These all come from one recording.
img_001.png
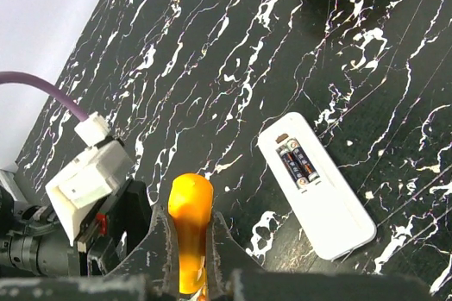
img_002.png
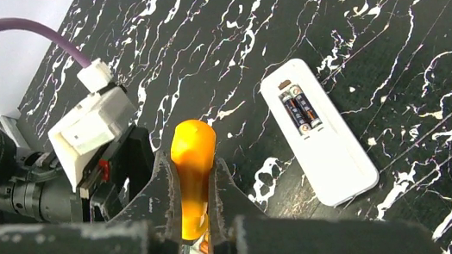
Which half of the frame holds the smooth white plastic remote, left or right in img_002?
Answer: right
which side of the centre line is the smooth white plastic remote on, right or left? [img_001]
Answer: right
